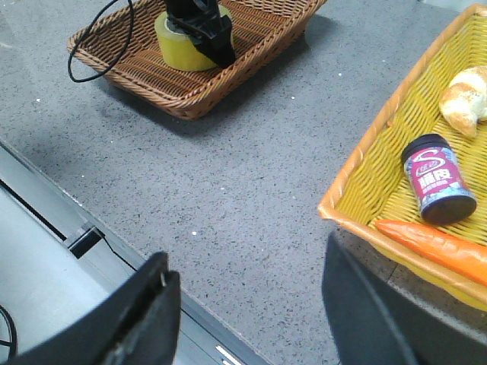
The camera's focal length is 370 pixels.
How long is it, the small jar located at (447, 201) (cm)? 8.7 centimeters
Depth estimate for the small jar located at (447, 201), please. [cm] 33.3 centimeters
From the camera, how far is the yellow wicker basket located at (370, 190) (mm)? 363 millimeters
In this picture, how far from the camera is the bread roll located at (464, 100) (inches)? 16.4 inches
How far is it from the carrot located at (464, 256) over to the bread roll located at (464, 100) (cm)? 19.6 centimeters
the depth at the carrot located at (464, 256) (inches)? 12.1 inches
